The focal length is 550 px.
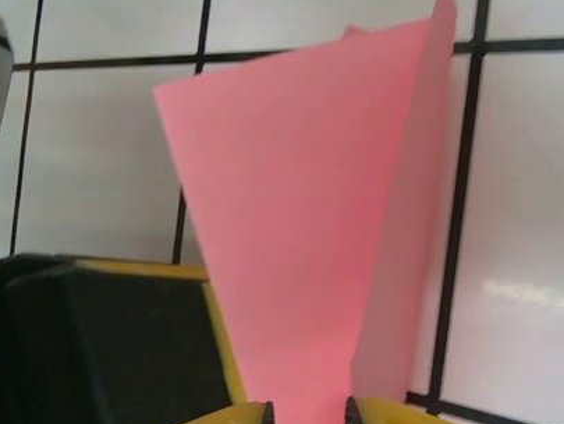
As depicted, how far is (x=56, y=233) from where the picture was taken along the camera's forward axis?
0.787 ft

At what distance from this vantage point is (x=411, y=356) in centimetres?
15.4

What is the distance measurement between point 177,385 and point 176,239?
76 millimetres

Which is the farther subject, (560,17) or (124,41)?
(124,41)

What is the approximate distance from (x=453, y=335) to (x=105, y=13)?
0.187 meters

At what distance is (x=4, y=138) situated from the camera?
263mm

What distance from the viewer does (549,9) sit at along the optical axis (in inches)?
5.58

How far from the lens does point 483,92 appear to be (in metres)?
0.149

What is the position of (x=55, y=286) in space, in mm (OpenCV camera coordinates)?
(-53, 17, 129)

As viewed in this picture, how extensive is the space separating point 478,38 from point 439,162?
0.036 metres

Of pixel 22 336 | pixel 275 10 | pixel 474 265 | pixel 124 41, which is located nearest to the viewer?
pixel 22 336

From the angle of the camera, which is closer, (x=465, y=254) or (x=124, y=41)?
(x=465, y=254)

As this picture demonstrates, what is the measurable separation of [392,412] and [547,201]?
84 mm

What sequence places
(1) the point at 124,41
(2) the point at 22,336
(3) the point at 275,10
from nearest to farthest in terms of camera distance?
(2) the point at 22,336 < (3) the point at 275,10 < (1) the point at 124,41

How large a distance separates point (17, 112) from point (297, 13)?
15.1cm

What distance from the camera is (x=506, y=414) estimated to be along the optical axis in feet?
0.464

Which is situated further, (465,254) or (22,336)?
(465,254)

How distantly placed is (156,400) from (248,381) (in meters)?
0.023

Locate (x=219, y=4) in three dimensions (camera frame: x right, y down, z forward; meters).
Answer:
(-0.022, -0.074, 0.200)

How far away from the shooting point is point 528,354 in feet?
0.457

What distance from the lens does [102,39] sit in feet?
0.759

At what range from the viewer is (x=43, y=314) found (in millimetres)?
129

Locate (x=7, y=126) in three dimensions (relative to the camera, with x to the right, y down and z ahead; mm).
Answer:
(-129, -40, 263)
